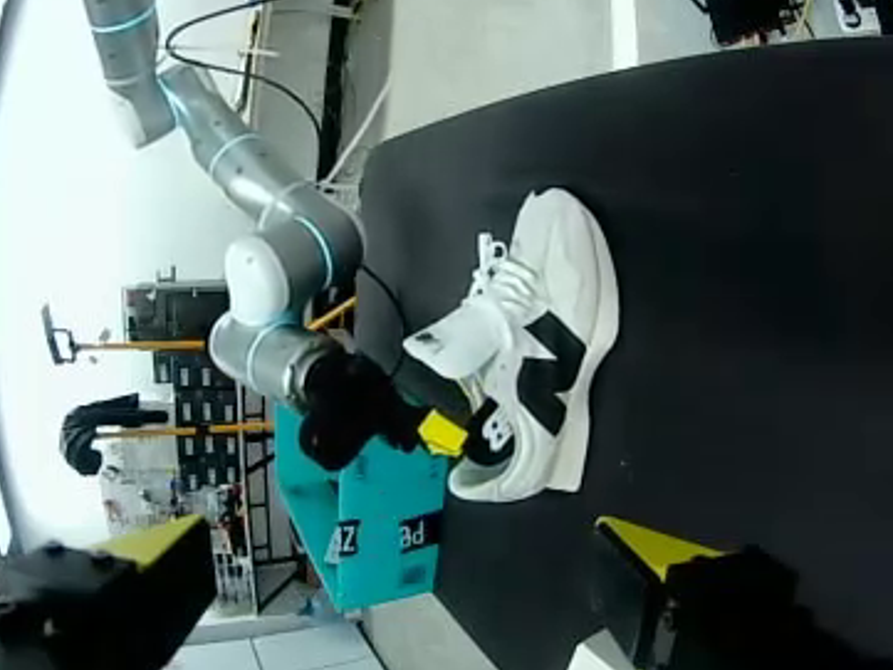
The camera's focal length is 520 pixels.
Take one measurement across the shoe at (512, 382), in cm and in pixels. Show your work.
True size ≈ 24.4 cm
Endpoints: (512, 233), (512, 500)
Size in the image = 500 - 233 = 267 px
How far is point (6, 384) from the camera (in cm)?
274.5
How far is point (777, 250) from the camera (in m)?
0.282
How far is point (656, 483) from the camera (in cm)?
38.5
